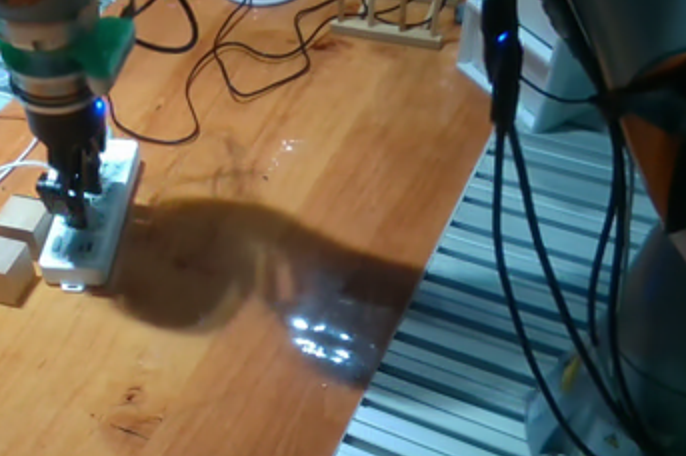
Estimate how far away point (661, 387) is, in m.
0.67
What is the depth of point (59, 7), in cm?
75.1
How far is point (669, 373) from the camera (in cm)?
66.2
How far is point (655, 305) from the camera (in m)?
0.68
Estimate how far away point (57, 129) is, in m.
0.87
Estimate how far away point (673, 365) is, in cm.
66.0
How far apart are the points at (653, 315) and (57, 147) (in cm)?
54.8
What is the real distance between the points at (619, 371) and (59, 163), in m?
0.54
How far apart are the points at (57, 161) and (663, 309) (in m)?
0.56
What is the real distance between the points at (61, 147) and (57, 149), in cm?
0.5
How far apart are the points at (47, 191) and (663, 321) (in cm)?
55.9
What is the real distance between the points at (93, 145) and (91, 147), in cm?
0.6
